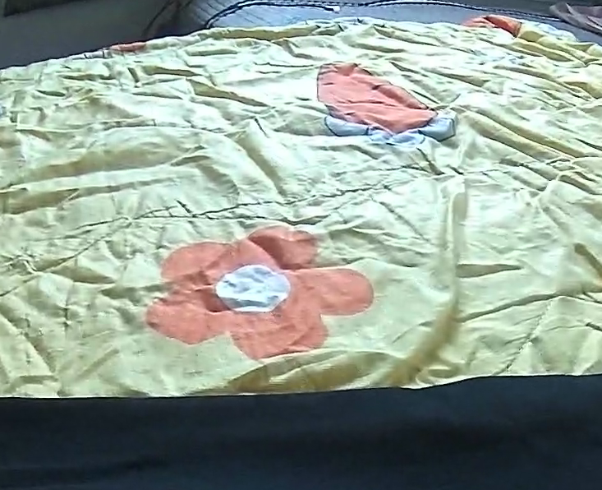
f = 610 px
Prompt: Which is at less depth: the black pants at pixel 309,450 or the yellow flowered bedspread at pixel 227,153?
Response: Pretty sure it's the black pants.

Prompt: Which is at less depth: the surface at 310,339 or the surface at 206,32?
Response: Pretty sure it's the surface at 310,339.

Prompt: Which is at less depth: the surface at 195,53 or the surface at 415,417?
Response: Pretty sure it's the surface at 415,417.

